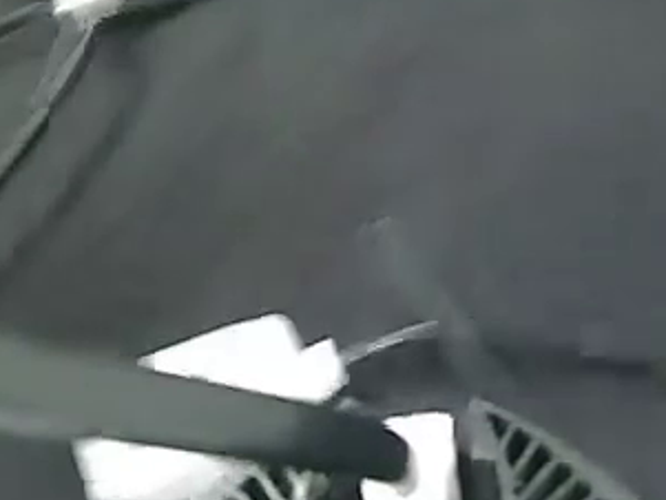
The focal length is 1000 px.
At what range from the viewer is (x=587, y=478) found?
106 mm

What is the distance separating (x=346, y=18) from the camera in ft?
0.956

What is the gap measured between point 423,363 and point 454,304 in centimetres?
1.7

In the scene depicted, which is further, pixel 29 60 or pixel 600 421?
pixel 29 60

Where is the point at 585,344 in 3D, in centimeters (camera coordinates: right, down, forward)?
(6.0, 2.3, 23.6)

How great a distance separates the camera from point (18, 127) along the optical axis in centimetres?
29.0

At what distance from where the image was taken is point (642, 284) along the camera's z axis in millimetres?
241

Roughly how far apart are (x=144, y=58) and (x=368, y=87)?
0.212 feet

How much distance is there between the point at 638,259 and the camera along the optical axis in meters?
0.244

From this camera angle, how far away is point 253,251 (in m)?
0.261

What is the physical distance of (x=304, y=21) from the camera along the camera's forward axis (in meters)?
0.293

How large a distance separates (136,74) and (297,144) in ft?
0.174

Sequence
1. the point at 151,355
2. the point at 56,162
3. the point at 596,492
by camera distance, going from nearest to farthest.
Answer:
the point at 596,492
the point at 151,355
the point at 56,162

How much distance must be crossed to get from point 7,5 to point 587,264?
0.186m

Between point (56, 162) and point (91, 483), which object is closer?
point (91, 483)

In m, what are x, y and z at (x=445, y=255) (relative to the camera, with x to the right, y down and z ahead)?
(0.028, 0.001, 0.253)

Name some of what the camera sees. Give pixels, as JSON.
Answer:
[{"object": "black cable", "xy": [29, 386]}]

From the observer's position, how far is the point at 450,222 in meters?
0.257
